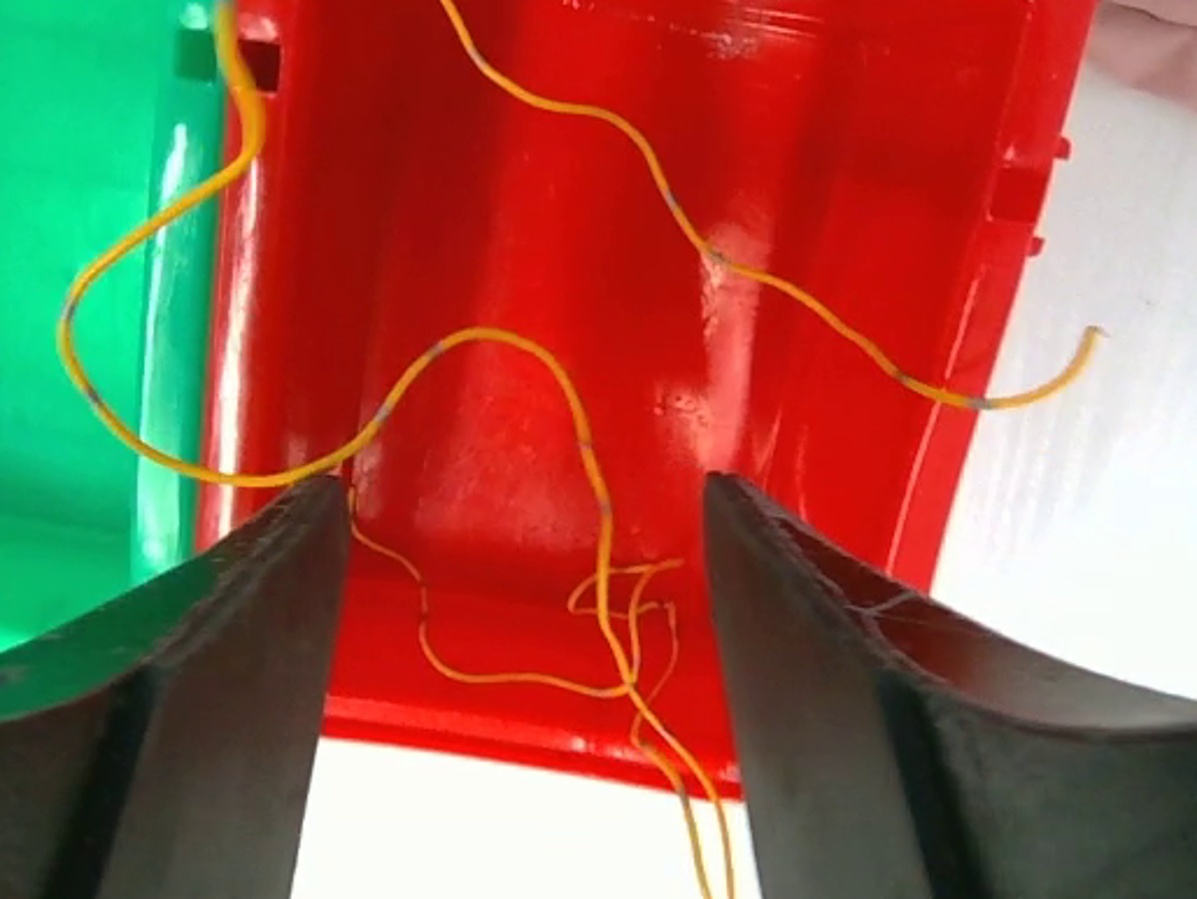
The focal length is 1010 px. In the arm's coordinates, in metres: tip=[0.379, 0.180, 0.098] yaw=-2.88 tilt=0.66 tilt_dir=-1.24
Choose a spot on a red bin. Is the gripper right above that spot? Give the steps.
Red bin: pixel (993, 98)
Going straight down, the gripper lands at: (543, 366)
Offset right in the picture ≈ 0.068 m
Offset up in the picture ≈ 0.056 m
Picture right, in the arm's axes = (cos(yaw), sin(yaw)) = (cos(-2.88), sin(-2.88)) = (-0.966, -0.259)
Picture up, in the arm's axes = (-sin(yaw), cos(yaw)) = (0.259, -0.966)
Move = offset right · picture right + offset up · picture up = 0.068 · (-0.966, -0.259) + 0.056 · (0.259, -0.966) = (-0.051, -0.072) m
Goal = tip + move = (0.379, 0.180) + (-0.051, -0.072) = (0.328, 0.108) m
Length of the move = √((-0.051)² + (-0.072)²) = 0.088 m
Lined up (within 0.02 m)? 0.088 ≥ 0.02, so no
